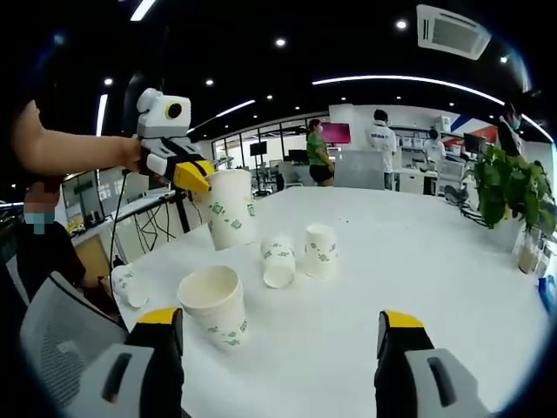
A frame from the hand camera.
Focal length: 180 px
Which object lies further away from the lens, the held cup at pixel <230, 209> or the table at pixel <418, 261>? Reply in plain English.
Ranking the held cup at pixel <230, 209> and the table at pixel <418, 261> by depth, the farther comes out as the table.
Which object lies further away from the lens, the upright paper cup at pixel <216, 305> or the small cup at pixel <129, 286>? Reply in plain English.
Ranking the upright paper cup at pixel <216, 305> and the small cup at pixel <129, 286> by depth, the farther comes out as the small cup.
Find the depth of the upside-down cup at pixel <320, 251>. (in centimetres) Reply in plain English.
The upside-down cup at pixel <320, 251> has a depth from the camera of 31 centimetres.
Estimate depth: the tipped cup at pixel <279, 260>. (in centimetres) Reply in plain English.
The tipped cup at pixel <279, 260> appears at a camera distance of 30 centimetres.
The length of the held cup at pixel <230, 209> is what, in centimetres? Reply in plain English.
At full length, the held cup at pixel <230, 209> measures close to 8 centimetres.
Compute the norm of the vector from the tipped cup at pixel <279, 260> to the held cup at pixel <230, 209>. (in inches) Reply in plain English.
The estimated distance from the held cup at pixel <230, 209> to the tipped cup at pixel <279, 260> is 6 inches.
